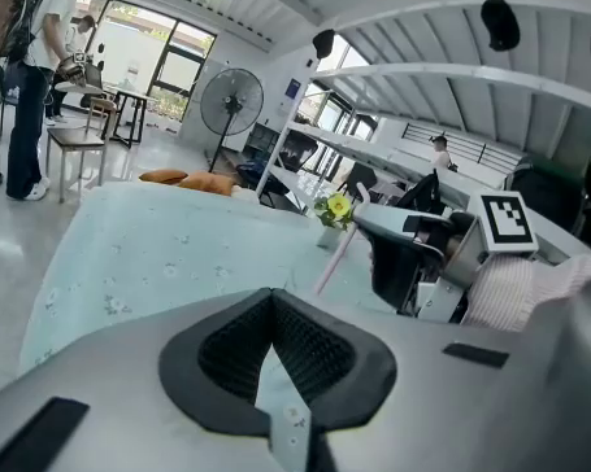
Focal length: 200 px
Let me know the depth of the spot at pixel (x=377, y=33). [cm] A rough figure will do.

87 centimeters

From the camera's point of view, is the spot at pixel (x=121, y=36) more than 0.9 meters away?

yes

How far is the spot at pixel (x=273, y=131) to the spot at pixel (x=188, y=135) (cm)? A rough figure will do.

193 centimeters

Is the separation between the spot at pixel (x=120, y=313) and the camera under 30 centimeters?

yes

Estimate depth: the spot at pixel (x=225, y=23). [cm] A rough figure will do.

239 centimeters

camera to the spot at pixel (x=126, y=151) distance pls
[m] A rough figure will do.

1.91 meters

